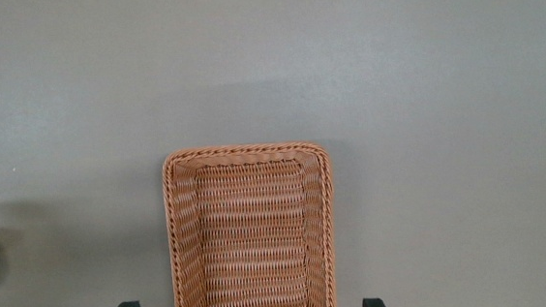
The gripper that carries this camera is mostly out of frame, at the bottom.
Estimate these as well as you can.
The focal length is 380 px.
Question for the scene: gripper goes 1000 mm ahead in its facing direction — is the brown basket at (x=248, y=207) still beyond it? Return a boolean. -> false
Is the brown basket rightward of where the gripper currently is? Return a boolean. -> false
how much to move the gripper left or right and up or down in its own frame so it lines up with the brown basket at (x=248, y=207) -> left 32 mm, then down 53 mm
